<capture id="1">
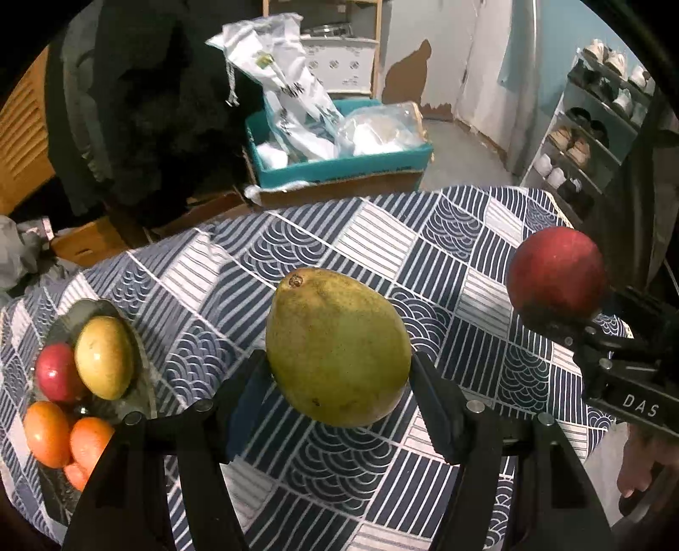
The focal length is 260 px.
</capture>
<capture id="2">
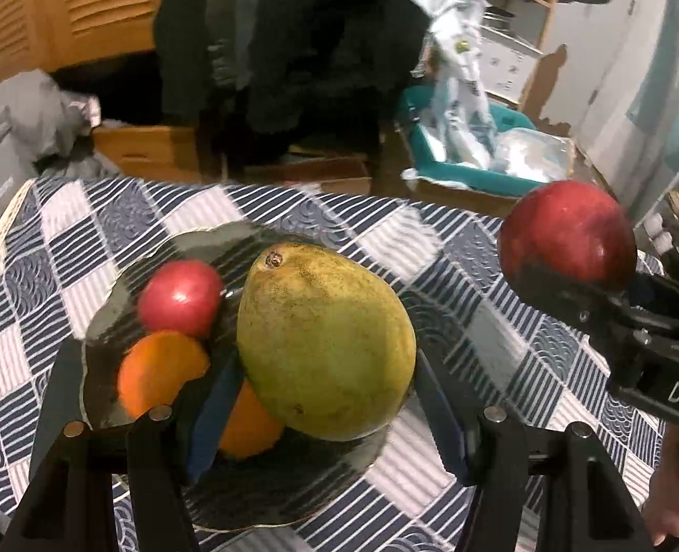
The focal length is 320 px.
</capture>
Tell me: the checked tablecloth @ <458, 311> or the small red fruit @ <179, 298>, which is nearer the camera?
the small red fruit
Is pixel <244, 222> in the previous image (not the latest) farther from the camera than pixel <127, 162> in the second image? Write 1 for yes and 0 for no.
0
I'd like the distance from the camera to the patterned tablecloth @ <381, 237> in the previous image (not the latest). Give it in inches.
11.3 inches
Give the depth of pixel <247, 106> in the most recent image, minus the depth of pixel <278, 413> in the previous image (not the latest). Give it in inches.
11.1 inches
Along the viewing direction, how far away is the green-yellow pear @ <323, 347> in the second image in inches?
3.5 inches
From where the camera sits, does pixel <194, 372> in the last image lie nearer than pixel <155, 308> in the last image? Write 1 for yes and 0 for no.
1
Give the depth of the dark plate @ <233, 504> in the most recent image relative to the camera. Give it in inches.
7.3 inches
